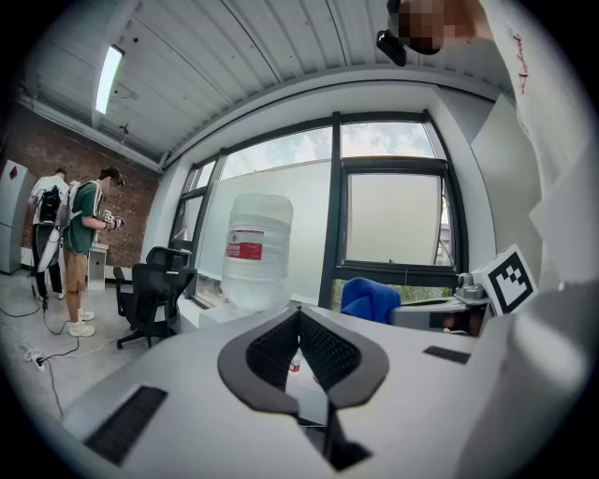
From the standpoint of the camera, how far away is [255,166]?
5.172 ft

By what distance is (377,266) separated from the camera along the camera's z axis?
826mm

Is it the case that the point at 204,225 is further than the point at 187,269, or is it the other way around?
the point at 204,225

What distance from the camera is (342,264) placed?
0.906m

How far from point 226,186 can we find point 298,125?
1175 mm

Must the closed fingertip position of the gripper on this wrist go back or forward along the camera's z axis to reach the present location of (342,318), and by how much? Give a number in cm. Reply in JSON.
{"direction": "back", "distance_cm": 2.2}

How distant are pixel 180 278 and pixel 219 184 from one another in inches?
55.35

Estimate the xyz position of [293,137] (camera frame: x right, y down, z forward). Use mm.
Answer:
(-74, -1184, 1439)

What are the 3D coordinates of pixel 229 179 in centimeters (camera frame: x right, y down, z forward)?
(-94.1, -81.2, 170.5)

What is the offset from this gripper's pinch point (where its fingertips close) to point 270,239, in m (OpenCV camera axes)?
(-0.110, -0.055, 0.368)

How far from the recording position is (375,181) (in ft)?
3.281

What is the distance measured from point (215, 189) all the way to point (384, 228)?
82.24 inches

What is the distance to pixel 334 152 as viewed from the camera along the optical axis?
3.511ft

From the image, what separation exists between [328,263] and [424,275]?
0.632 meters

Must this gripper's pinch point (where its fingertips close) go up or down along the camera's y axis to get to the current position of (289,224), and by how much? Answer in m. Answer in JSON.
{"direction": "up", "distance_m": 0.115}

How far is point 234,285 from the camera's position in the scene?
1.464 feet

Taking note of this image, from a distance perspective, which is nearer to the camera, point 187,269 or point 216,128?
point 187,269

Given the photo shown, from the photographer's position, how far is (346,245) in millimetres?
978

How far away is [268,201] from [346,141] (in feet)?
3.739

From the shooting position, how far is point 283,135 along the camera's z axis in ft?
4.827

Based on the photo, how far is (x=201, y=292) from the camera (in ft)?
5.251

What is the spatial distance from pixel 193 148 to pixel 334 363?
3040 millimetres

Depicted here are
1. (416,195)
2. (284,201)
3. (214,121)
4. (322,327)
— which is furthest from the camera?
(214,121)

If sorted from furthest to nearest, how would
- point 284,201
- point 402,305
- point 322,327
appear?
point 284,201 > point 402,305 > point 322,327

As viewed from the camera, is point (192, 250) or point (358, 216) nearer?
point (358, 216)

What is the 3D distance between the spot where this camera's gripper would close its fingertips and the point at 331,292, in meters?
0.838

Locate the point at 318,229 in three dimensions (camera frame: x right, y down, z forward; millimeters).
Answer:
(148, -76, 1096)
